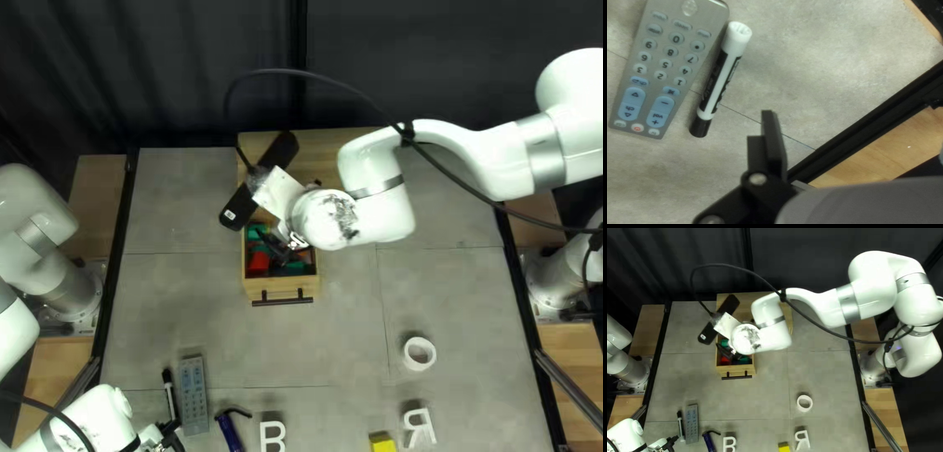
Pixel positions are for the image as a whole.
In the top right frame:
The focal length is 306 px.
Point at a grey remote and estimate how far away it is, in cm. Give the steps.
Location: (671, 57)
Opposite edges: (630, 49), (699, 71)
Size in pixels = sqrt((699 - 630)**2 + (71 - 49)**2) = 72 px
Actual size ~ 4.8 cm
Distance = focal length * actual size / size in pixels = 306 * 4.8 / 72 = 20.4 cm
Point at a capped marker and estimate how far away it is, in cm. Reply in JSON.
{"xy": [719, 79], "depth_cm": 24.3}
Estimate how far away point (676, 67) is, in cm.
22.0
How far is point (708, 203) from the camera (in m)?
0.423
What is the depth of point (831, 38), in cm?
24.5
